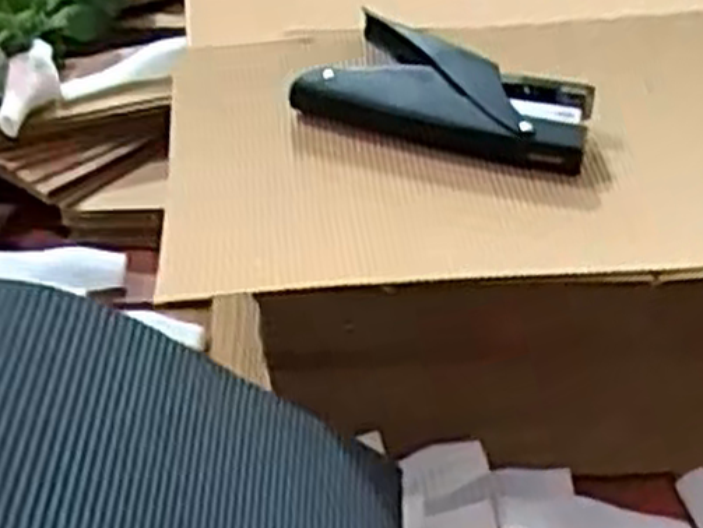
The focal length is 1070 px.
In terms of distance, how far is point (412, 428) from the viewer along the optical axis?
0.58 metres

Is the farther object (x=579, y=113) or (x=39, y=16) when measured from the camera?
(x=39, y=16)

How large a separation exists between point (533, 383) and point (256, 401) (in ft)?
0.59

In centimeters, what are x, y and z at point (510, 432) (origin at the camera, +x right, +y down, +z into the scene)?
(8.7, 9.2, 58.2)

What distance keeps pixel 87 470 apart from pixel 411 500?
0.541 feet

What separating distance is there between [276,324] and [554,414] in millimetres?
169

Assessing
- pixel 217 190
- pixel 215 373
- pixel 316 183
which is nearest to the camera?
pixel 215 373

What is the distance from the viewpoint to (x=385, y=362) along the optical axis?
1.775ft

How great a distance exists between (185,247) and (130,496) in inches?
13.77

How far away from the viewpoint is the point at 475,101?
0.56m

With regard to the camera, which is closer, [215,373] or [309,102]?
[215,373]

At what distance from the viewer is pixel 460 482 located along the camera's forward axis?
1.783 feet

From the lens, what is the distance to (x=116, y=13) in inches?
33.36

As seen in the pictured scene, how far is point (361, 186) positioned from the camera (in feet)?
1.87

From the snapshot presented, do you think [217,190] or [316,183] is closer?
[316,183]

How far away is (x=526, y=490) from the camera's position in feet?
1.78

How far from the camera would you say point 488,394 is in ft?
1.85

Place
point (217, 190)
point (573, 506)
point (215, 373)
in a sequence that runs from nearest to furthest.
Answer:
point (215, 373) → point (573, 506) → point (217, 190)

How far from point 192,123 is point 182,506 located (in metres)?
0.36

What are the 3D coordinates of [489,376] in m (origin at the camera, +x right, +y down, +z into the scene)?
(0.072, 0.058, 0.551)

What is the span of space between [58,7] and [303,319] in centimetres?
42.6

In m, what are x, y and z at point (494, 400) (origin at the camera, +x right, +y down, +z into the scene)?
(0.076, 0.072, 0.565)

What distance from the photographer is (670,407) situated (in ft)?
1.84
